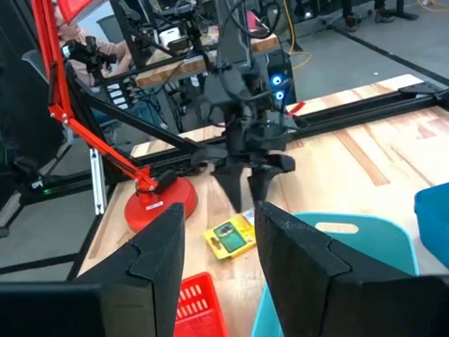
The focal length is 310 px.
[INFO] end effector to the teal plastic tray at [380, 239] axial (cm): 19.7
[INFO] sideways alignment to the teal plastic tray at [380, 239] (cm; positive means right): 19.6
